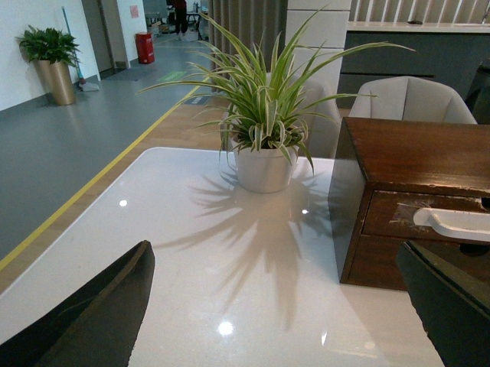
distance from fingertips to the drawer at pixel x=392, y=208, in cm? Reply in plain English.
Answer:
The distance from the fingertips to the drawer at pixel x=392, y=208 is 36.6 centimetres.
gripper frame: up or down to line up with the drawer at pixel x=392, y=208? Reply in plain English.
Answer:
To aim directly at the drawer at pixel x=392, y=208, the end effector must shift, in its own frame, down.
